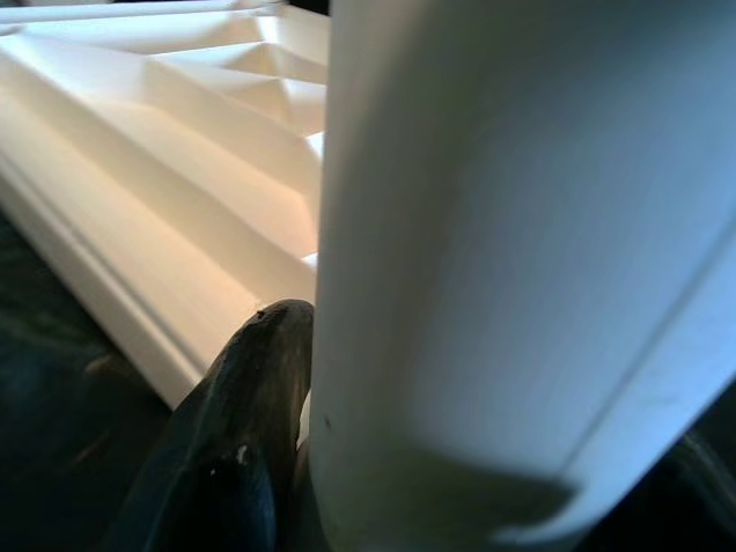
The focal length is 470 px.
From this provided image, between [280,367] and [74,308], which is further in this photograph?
[74,308]

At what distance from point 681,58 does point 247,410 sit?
0.198 ft

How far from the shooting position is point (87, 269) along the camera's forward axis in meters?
0.142

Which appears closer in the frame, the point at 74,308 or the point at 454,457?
the point at 454,457

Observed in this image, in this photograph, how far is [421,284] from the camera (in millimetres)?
52

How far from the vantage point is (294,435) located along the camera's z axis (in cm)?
7.1

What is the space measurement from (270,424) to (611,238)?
0.156ft

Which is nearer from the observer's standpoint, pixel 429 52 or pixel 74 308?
pixel 429 52

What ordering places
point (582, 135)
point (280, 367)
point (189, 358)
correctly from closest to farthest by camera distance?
point (582, 135) → point (280, 367) → point (189, 358)

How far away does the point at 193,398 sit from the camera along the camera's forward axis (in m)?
0.064

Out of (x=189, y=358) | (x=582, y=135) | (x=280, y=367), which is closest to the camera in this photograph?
(x=582, y=135)

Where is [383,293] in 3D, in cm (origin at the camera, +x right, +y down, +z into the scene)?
(0.2, 0.2, 5.5)

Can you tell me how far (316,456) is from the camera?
0.066 metres

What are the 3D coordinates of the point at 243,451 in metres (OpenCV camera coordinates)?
(-0.015, 0.022, 0.058)

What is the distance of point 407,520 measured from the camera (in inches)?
2.29

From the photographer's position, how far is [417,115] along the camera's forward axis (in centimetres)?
4.6

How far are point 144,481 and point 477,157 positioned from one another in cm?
5.5

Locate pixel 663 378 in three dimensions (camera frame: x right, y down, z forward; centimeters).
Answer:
(3.5, 1.2, 5.5)

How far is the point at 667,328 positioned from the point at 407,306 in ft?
0.096

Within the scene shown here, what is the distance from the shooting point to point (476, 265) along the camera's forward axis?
5.0cm

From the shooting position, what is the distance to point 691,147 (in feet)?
0.140
